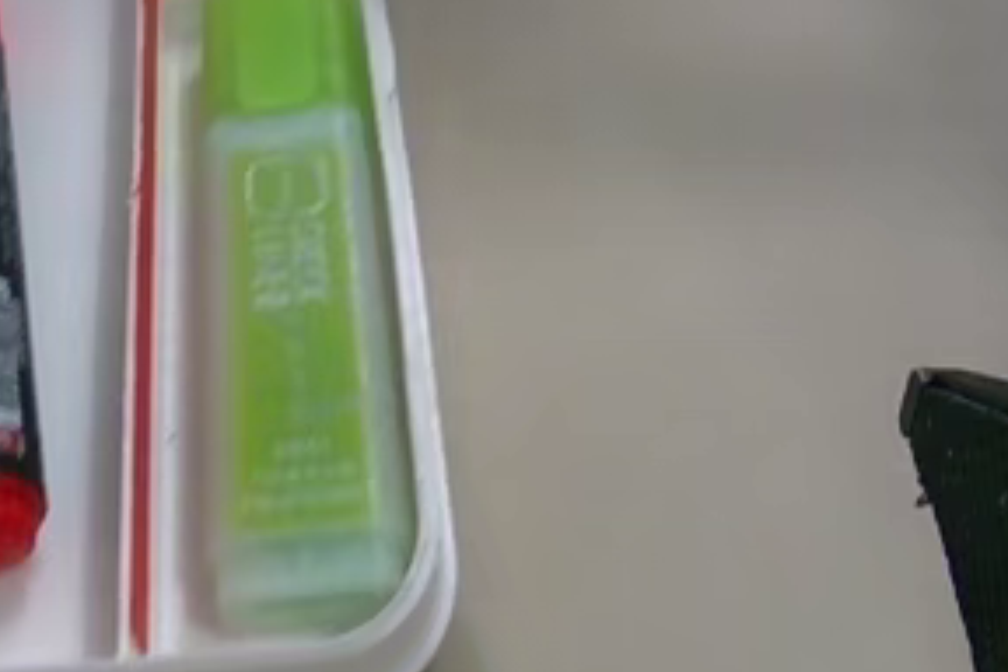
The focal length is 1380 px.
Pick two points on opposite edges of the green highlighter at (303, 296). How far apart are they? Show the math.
Physical size ≈ 2.5 cm
Edge pixels: (213, 298), (388, 296)
Apparent size = sqrt((388 - 213)^2 + (298 - 296)^2) = 175 px
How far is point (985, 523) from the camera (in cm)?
9.3
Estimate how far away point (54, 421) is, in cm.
19.5
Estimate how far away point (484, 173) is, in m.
0.216
